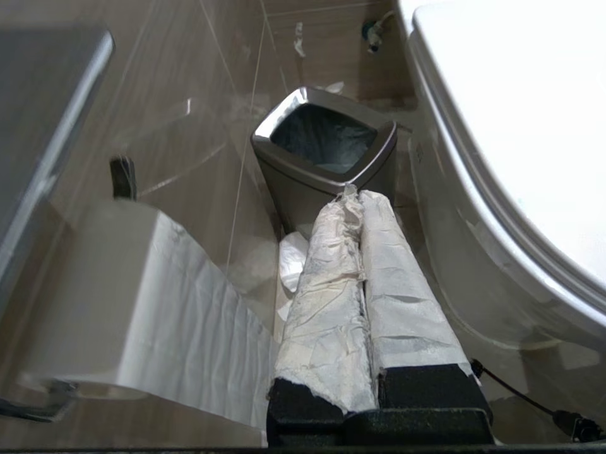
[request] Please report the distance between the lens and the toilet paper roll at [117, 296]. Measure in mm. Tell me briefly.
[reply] The toilet paper roll at [117, 296] is at a depth of 216mm.
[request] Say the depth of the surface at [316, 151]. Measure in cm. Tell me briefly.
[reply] Measured from the camera, the surface at [316, 151] is 81.3cm away.
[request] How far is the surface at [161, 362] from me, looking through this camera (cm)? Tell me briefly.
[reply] Seen from the camera, the surface at [161, 362] lies at a depth of 23.1cm.
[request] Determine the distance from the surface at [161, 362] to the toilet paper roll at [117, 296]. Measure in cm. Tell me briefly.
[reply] The straight-line distance between the surface at [161, 362] and the toilet paper roll at [117, 296] is 4.6cm.
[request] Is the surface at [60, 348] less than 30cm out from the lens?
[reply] Yes
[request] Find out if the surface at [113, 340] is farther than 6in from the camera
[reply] Yes
